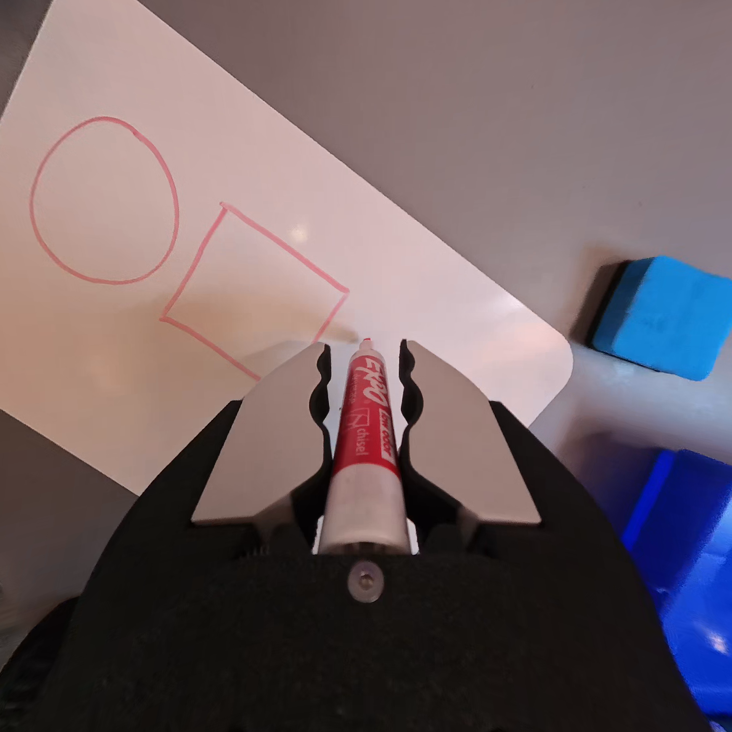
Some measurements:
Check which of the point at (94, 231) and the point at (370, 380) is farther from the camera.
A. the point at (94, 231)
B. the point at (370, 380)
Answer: A
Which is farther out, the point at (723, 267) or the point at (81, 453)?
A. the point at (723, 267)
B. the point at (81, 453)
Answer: B
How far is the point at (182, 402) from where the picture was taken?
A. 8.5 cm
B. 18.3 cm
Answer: B
